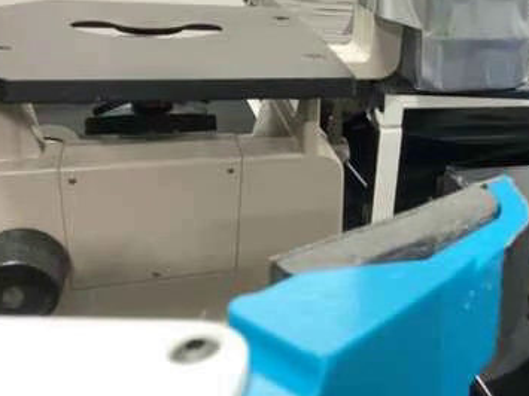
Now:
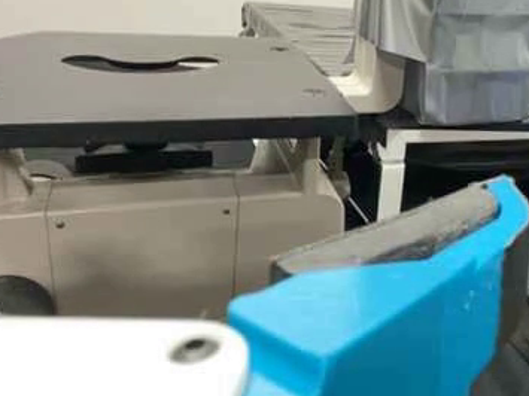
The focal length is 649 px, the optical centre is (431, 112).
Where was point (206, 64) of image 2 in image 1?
[209, 31]
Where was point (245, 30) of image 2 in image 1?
[246, 4]
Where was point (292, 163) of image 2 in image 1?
[293, 126]
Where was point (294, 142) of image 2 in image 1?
[294, 104]
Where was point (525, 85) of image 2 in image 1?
[519, 53]
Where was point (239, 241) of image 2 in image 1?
[243, 200]
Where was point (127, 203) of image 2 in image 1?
[135, 161]
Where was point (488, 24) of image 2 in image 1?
out of view
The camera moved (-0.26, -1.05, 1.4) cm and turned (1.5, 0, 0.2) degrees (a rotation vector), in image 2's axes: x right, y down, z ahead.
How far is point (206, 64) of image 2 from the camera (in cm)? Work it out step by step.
In image 1: (209, 31)
Lens distortion: small
With the camera's turn undone = (209, 31) rotated by (-1.5, 0, -0.2) degrees = (209, 49)
Parallax in y = 49 − 64 = -15 px
Pixels from centre = 49 − 112 = -63 px
Depth = (focal length × move down − pixels from centre × move ahead) ÷ parallax = (649 × (-1.05) − (-63) × 1.4) ÷ (-15) = (-681.45 − (-88.2)) ÷ (-15) = -593.25 ÷ (-15) = 39.5 cm
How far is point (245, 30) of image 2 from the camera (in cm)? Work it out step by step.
In image 1: (246, 4)
Lens distortion: small
With the camera's turn undone = (246, 4) rotated by (-1.5, 0, -0.2) degrees = (246, 22)
Parallax in y = 22 − 30 = -8 px, too small to triangulate
Depth by eye ≈ 83.5 cm
